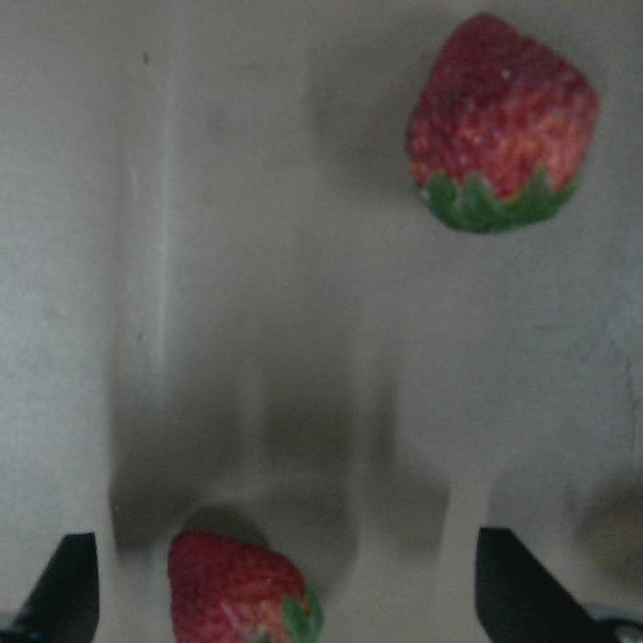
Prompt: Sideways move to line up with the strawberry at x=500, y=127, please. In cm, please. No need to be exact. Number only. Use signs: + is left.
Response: -3

